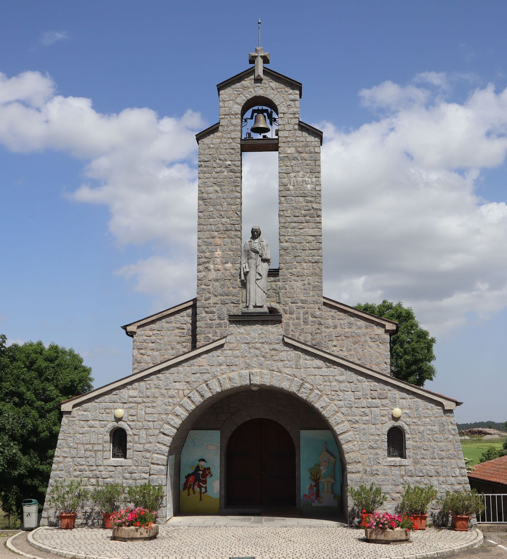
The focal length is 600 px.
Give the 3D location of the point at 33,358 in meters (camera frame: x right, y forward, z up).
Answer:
(-10.85, 29.45, -3.88)

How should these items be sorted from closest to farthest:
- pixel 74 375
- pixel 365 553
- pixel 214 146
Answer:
pixel 365 553, pixel 214 146, pixel 74 375

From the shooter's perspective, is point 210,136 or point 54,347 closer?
point 210,136

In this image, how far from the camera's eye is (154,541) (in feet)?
44.2

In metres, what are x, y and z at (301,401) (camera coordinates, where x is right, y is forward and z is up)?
(1.33, 16.45, -3.35)

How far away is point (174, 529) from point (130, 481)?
5.22 feet

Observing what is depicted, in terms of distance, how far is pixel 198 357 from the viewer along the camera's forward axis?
15570 millimetres

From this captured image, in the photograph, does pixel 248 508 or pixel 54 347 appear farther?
pixel 54 347

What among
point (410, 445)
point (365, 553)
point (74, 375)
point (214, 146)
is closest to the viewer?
point (365, 553)

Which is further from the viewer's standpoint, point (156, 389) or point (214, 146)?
point (214, 146)

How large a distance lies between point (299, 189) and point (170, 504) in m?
10.2

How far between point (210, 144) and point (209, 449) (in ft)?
31.5

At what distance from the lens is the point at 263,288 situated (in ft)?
53.3

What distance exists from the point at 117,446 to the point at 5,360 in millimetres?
13946

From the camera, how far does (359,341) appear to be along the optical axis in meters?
19.2

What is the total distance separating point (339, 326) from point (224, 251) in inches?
173

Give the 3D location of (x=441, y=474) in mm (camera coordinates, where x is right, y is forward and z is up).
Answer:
(4611, 14625, -4765)

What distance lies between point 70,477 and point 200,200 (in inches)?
359

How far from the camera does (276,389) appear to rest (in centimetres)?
1546

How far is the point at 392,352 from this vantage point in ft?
120

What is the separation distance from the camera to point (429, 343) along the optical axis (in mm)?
37281

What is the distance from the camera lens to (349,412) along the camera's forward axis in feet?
49.4

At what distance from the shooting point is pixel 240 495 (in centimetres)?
1775
